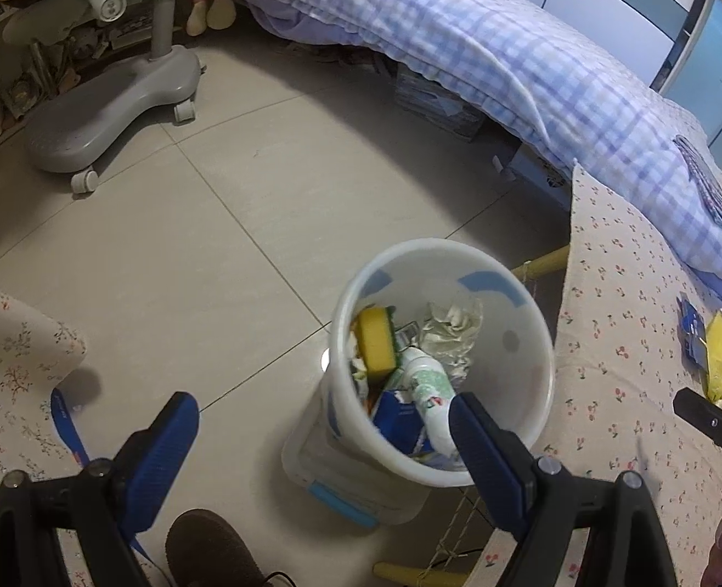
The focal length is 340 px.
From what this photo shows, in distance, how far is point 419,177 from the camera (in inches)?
29.69

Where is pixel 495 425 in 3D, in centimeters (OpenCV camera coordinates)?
(4.1, 3.8, 9.0)

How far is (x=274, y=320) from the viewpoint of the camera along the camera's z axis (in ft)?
1.74

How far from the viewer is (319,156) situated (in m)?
0.72

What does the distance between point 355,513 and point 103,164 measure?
35.01 inches

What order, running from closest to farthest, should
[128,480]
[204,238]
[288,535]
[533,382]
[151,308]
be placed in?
[128,480], [533,382], [288,535], [151,308], [204,238]

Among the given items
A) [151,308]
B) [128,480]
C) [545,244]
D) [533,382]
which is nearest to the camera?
[128,480]

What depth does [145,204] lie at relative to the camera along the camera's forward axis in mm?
579

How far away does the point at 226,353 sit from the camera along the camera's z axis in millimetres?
487

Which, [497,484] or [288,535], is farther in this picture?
[288,535]

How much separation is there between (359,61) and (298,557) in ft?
4.24

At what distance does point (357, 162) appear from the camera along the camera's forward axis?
73.6 centimetres

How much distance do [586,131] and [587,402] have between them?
1.497ft

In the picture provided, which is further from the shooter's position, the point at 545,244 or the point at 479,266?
the point at 545,244

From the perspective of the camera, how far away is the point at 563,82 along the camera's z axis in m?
0.42

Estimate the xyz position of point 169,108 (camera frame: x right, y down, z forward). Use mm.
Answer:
(-518, -531, 735)

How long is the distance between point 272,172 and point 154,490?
697 mm

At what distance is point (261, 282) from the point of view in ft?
1.82

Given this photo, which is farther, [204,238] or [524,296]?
[204,238]

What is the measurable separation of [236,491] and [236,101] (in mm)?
924

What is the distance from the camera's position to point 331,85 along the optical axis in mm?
892

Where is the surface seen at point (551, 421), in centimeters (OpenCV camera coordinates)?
(15.1, 9.6, 22.0)

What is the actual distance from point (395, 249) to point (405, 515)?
295 millimetres
